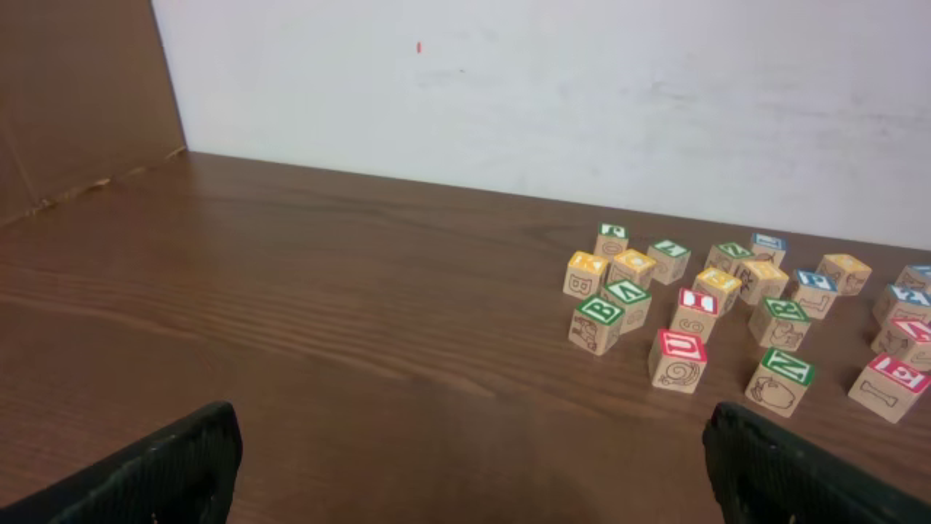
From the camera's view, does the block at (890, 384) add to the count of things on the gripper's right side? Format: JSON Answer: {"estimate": "yes"}
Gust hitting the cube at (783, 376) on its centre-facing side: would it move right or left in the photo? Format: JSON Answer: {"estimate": "right"}
